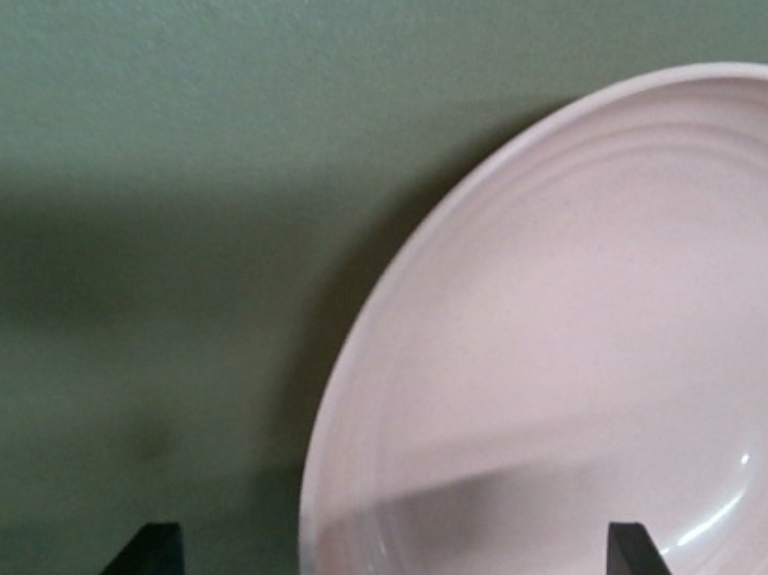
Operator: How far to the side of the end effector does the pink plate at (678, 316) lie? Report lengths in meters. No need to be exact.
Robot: 0.07 metres to the right or so.
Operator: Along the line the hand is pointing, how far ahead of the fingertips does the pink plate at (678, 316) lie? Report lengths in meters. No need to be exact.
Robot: That'd be 0.04 metres.
